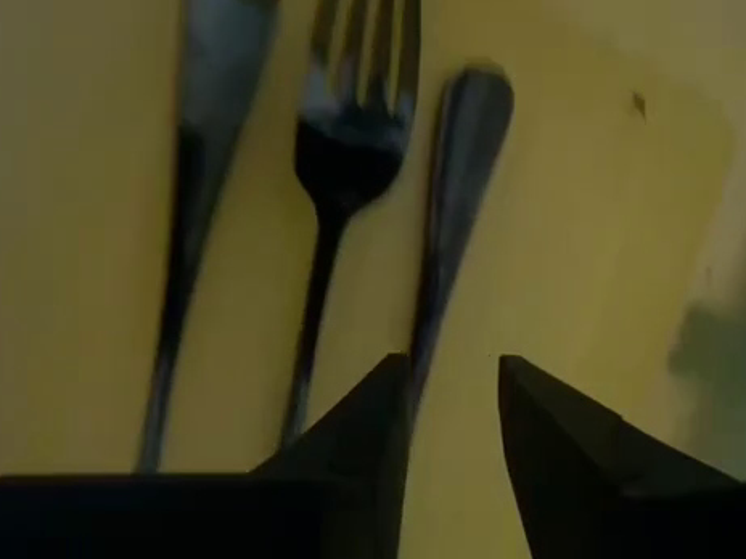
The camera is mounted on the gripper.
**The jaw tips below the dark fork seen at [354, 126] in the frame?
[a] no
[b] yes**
b

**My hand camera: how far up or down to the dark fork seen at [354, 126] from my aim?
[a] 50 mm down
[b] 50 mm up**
b

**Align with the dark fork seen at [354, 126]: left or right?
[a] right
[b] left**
b

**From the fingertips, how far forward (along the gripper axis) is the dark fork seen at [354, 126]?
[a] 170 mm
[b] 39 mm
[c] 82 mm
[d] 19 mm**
b

